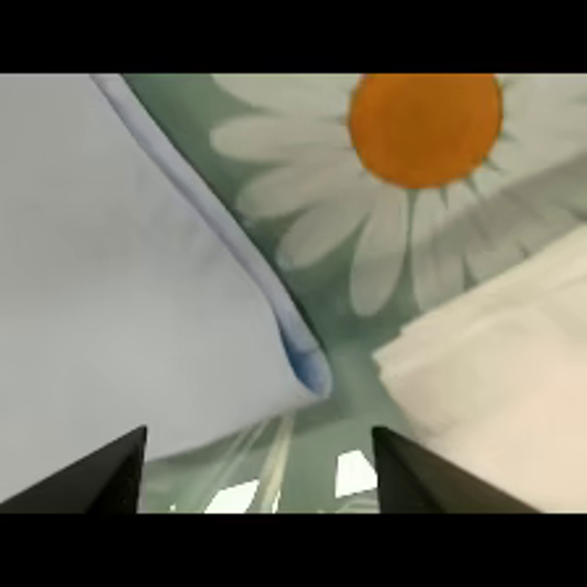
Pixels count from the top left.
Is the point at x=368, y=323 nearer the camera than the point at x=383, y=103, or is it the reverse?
point at x=383, y=103
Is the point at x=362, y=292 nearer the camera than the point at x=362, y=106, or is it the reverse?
point at x=362, y=106
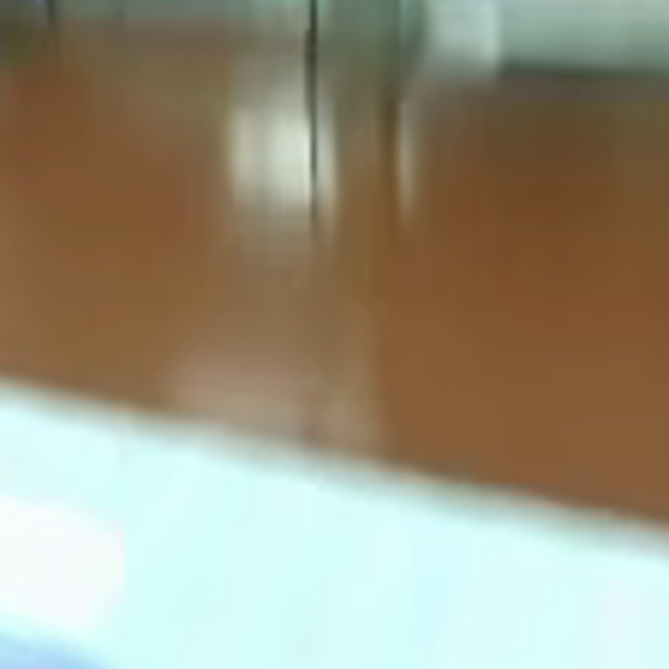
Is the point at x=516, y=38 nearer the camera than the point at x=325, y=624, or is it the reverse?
point at x=325, y=624
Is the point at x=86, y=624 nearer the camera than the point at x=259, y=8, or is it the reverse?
point at x=86, y=624
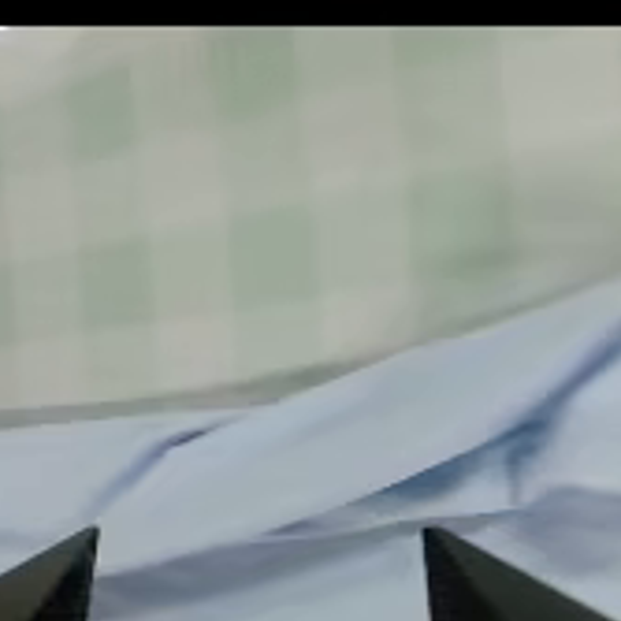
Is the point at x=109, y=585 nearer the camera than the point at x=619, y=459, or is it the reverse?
point at x=619, y=459
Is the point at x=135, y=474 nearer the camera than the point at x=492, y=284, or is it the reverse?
point at x=492, y=284
